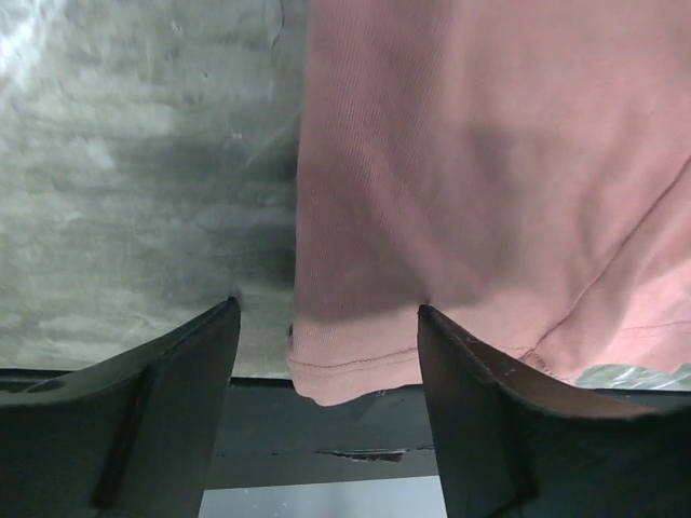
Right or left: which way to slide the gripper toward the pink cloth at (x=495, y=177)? Right.
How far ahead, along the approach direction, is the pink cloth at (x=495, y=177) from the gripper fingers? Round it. 2 centimeters.
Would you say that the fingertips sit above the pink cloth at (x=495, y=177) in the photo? No.
